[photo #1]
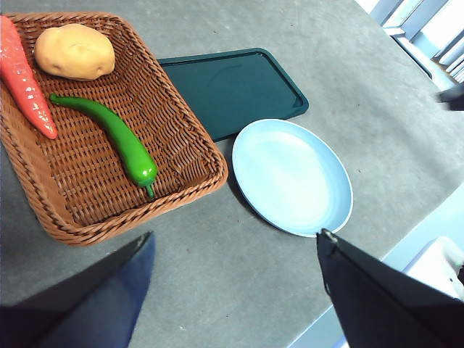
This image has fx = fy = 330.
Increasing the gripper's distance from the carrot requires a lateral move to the right.
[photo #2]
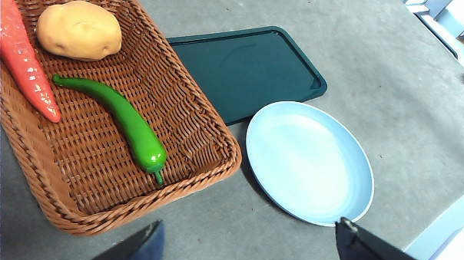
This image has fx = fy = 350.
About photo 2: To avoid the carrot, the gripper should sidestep right.
